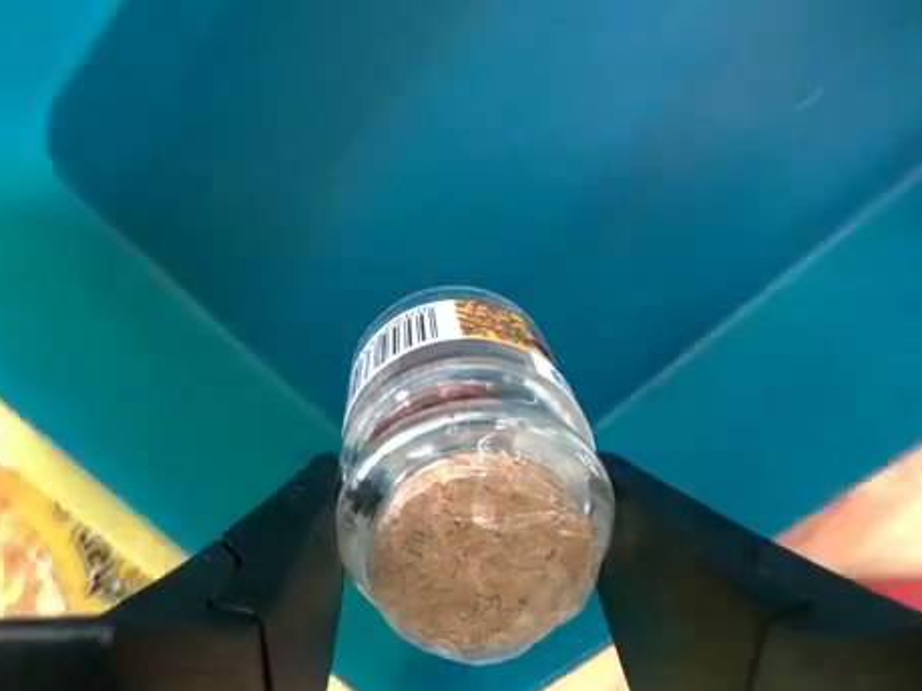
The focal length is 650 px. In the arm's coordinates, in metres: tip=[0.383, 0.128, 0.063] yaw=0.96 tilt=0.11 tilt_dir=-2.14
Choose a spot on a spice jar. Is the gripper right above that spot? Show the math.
Spice jar: pixel (475, 495)
Spot straight below the gripper: (471, 481)
Error right in the image ≈ 0.001 m
Error up in the image ≈ 0.014 m, ignoring height (the point only appears below the landing spot because of the viewpoint)
Image right, in the arm's axes = (cos(yaw), sin(yaw)) = (cos(0.96), sin(0.96)) = (0.574, 0.819)
Image up, in the arm's axes = (-sin(yaw), cos(yaw)) = (-0.819, 0.574)
Move = error right × image right + error up × image up = 0.001 × (0.574, 0.819) + 0.014 × (-0.819, 0.574) = (-0.011, 0.009) m
Target = tip + move = (0.383, 0.128) + (-0.011, 0.009) = (0.372, 0.137) m
Distance to move = √((-0.011)² + 0.009²) = 0.014 m
Lined up (within 0.02 m)? 0.014 < 0.02, so yes
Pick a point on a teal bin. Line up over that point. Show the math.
Teal bin: pixel (135, 187)
Spot straight below the gripper: (471, 481)
Error right in the image ≈ -0.094 m
Error up in the image ≈ 0.042 m
Image right, in the arm's axes = (cos(yaw), sin(yaw)) = (cos(0.96), sin(0.96)) = (0.574, 0.819)
Image up, in the arm's axes = (-sin(yaw), cos(yaw)) = (-0.819, 0.574)
Move = error right × image right + error up × image up = -0.094 × (0.574, 0.819) + 0.042 × (-0.819, 0.574) = (-0.088, -0.053) m
Target = tip + move = (0.383, 0.128) + (-0.088, -0.053) = (0.295, 0.075) m
Distance to move = √((-0.088)² + (-0.053)²) = 0.103 m
Already lined up (within 0.02 m)? 0.103 ≥ 0.02, so no
